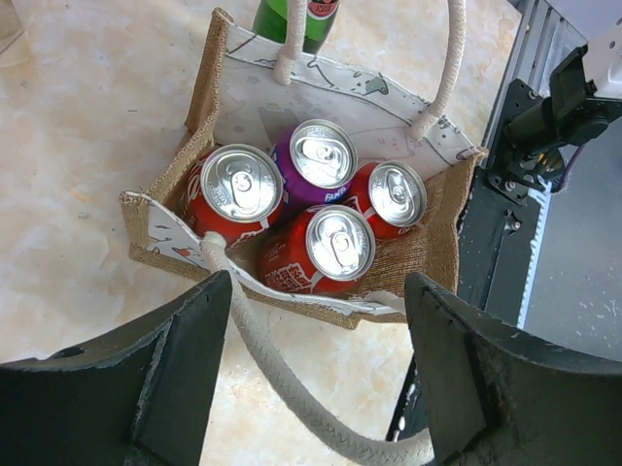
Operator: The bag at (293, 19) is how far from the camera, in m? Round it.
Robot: I'd say 0.20 m.
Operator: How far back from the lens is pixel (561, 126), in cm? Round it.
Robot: About 44 cm from the camera.
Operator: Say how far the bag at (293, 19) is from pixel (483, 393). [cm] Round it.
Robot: They're about 20 cm apart.
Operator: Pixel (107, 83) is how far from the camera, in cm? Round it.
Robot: About 34 cm from the camera.
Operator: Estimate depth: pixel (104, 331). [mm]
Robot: 296 mm from the camera.
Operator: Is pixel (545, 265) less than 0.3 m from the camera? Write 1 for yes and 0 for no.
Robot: 0
